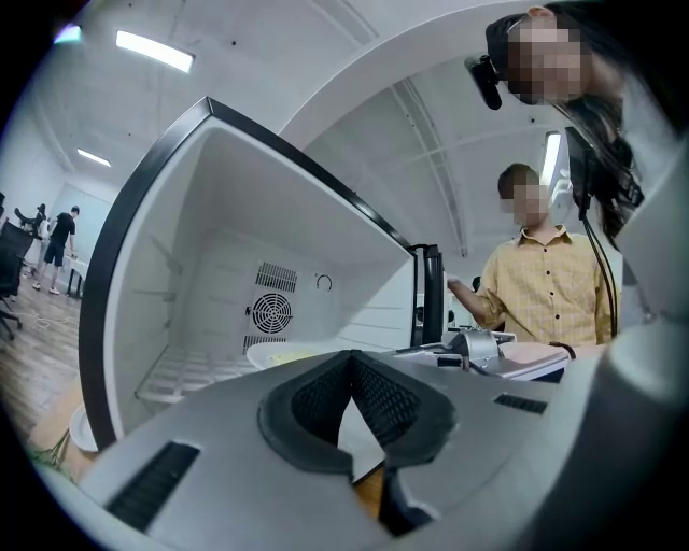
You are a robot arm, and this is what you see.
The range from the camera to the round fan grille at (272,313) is 11.9 inches.
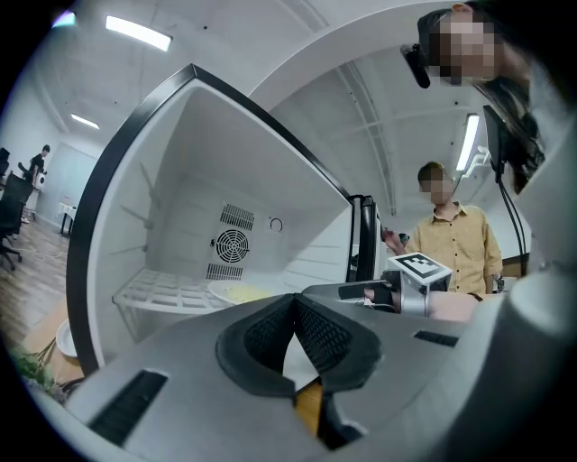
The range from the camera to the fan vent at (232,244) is 12.2 inches.
